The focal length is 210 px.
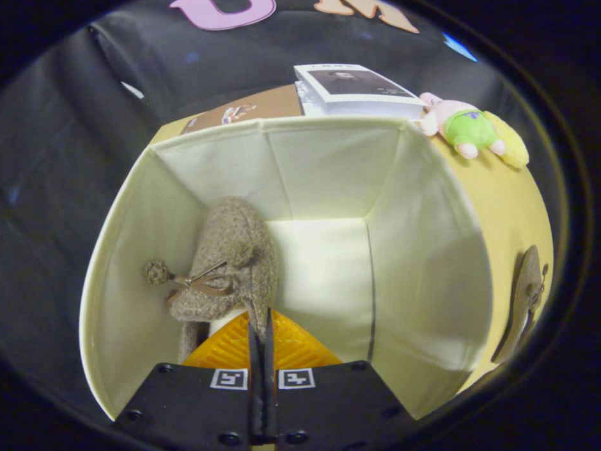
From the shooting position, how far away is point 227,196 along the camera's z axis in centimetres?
19.0

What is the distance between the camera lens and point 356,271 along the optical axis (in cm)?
21.8

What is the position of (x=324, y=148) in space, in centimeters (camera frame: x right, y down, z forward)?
(1.9, -6.3, 14.1)

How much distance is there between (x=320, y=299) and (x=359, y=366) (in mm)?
146

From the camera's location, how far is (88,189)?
0.330 metres

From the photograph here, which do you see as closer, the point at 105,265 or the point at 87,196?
the point at 105,265

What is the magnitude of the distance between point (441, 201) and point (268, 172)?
0.130 meters

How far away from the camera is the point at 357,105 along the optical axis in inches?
9.23

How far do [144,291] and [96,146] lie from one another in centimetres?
60.1

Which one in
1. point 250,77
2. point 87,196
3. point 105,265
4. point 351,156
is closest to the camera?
point 105,265

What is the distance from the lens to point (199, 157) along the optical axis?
5.65 inches

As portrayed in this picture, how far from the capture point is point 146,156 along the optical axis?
0.411 feet

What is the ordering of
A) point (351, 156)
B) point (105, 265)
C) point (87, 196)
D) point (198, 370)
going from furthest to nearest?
point (87, 196) > point (351, 156) > point (105, 265) > point (198, 370)

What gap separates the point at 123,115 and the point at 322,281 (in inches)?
31.20

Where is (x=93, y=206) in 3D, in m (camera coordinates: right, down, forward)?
(-0.539, -0.066, 0.350)

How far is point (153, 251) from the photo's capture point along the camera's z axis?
0.135 metres

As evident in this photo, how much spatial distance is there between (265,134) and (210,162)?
0.057 metres

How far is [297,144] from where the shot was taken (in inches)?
5.46

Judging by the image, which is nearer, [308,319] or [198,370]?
[198,370]

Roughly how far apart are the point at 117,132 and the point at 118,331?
27.50 inches

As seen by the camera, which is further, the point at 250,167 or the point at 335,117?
the point at 250,167

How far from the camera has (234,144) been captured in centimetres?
13.6

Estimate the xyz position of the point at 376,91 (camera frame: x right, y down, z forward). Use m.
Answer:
(0.130, -0.235, 0.244)
